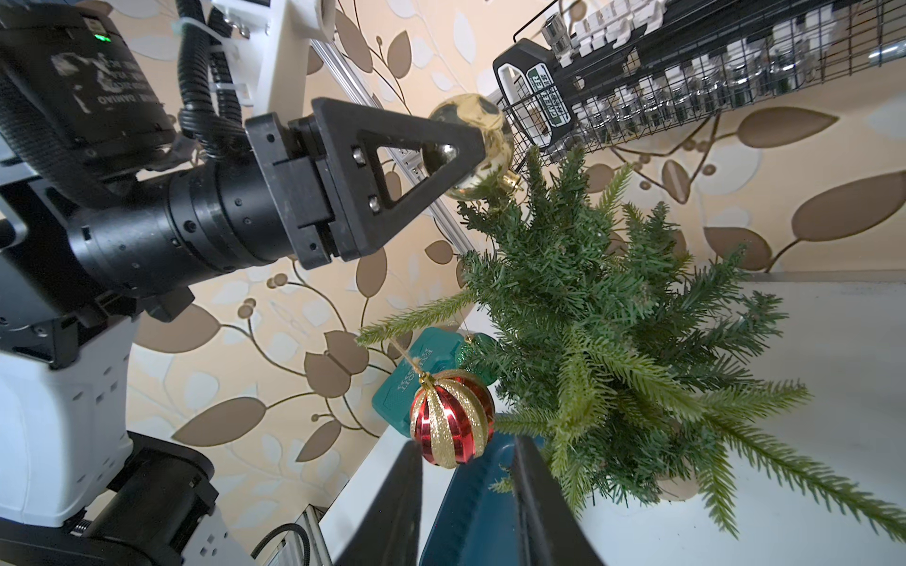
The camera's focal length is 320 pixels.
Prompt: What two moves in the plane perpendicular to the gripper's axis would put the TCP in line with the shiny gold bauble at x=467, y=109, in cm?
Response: 0.2 cm to the right, then 8.7 cm up.

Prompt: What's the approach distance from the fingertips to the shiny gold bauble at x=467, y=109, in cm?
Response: 13.9 cm.

